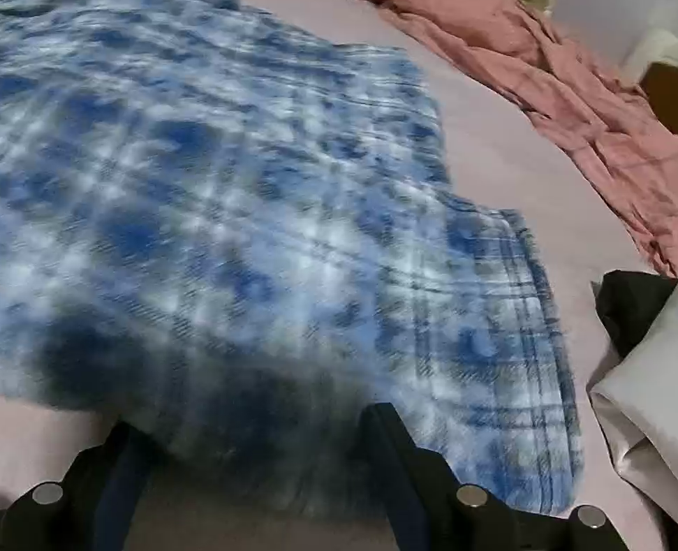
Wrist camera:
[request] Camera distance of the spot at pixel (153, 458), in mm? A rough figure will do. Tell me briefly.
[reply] Close to 95 mm.
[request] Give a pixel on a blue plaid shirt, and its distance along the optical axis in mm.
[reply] (123, 193), 130 mm
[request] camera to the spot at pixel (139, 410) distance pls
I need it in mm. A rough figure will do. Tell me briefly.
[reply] Looks like 93 mm.
